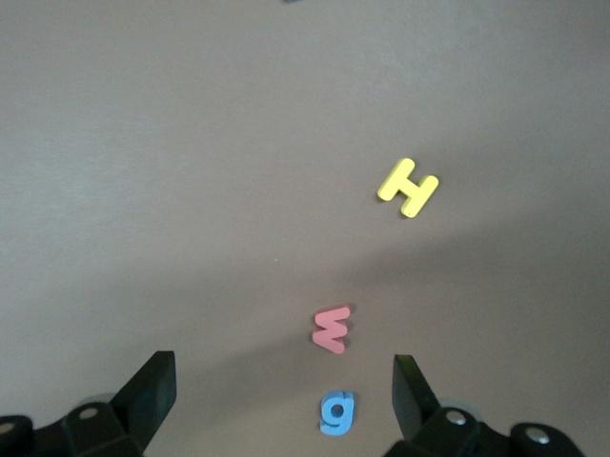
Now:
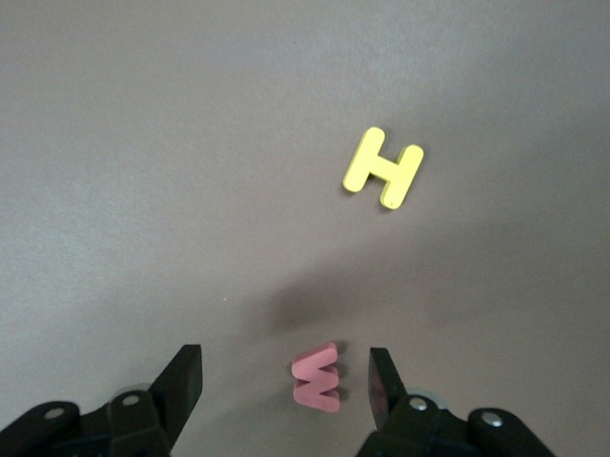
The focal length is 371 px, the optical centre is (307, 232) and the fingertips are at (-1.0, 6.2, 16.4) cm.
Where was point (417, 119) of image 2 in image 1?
[439, 157]
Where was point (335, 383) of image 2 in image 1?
[344, 332]
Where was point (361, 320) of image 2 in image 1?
[371, 292]
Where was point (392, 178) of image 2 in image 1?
[413, 196]
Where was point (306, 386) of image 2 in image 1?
[323, 331]
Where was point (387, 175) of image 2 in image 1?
[410, 193]
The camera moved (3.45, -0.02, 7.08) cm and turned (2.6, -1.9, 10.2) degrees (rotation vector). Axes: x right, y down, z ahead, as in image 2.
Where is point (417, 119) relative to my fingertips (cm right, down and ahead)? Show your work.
In image 1: (439, 157)
Lens distortion: small
Without the rotation = (439, 157) rotated by (-2.6, 1.9, -10.2) degrees = (438, 150)
Shift in y = 150 - 119 = 31 px
Pixels from centre = 150 - 232 = -82 px
Depth = (focal length * move down - pixels from centre * move ahead) / shift = (371 * (-0.02) - (-82) * 7.08) / 31 = (-7.42 - (-580.56)) / 31 = 573.14 / 31 = 18.5 cm
Right of the camera = (x - centre x) * depth / focal length = (417 - 307) * 18.5 / 371 = 5.5 cm
Down from the camera = (y - centre y) * depth / focal length = (119 - 232) * 18.5 / 371 = -5.6 cm
Offset = (right, down, depth) - fingertips = (5.5, -5.6, 18.5) - (-1.0, 6.2, 16.4) = (6.5, -11.8, 2.1) cm
Between the fingers? no
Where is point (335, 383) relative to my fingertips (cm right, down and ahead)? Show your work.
In image 1: (344, 332)
Lens distortion: small
Without the rotation = (344, 332) rotated by (-2.6, 1.9, -10.2) degrees = (376, 341)
Shift in y = 341 - 383 = -42 px
Pixels from centre = 341 - 232 = 109 px
Depth = (focal length * move down - pixels from centre * move ahead) / shift = (371 * (-0.02) - 109 * 7.08) / (-42) = (-7.42 - 771.72) / (-42) = -779.14 / (-42) = 18.6 cm
Right of the camera = (x - centre x) * depth / focal length = (335 - 307) * 18.6 / 371 = 1.4 cm
Down from the camera = (y - centre y) * depth / focal length = (383 - 232) * 18.6 / 371 = 7.6 cm
Offset = (right, down, depth) - fingertips = (1.4, 7.6, 18.6) - (-1.0, 6.2, 16.4) = (2.4, 1.4, 2.2) cm
Between the fingers? no
